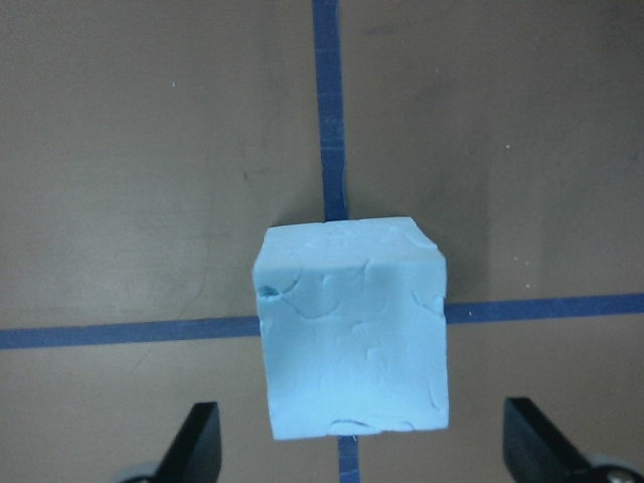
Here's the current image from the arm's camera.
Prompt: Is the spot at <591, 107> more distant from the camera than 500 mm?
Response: No

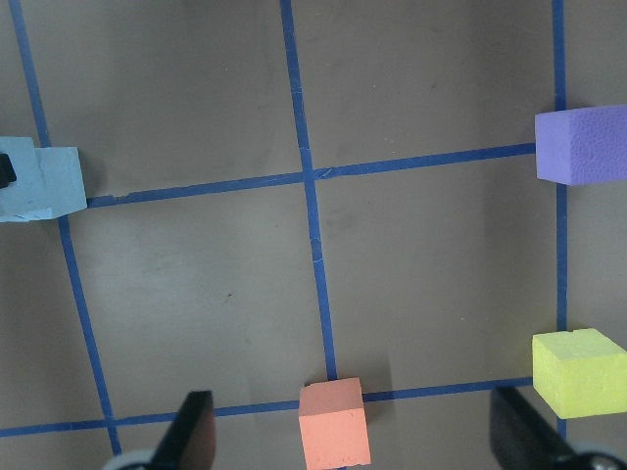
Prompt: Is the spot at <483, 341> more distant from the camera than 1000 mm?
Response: No

